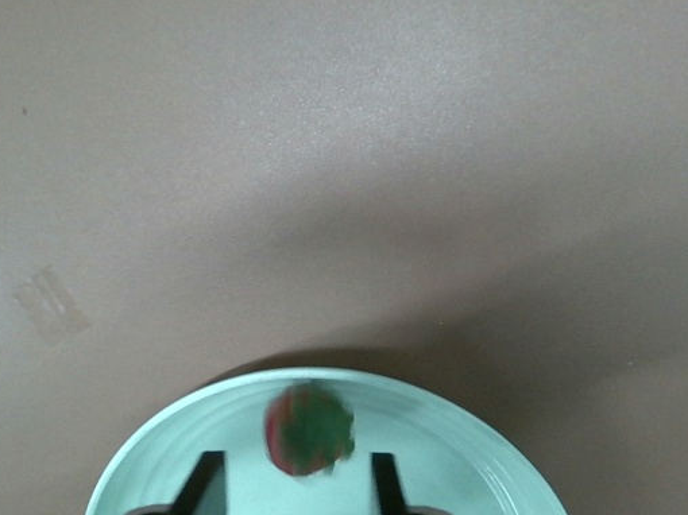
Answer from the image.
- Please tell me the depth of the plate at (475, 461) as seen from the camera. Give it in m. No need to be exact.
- 0.19m
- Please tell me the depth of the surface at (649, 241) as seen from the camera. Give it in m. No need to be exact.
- 0.19m
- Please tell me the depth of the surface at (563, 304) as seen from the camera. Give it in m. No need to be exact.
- 0.19m
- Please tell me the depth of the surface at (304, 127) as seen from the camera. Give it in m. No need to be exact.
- 0.19m
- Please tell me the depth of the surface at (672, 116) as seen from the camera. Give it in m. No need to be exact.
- 0.18m
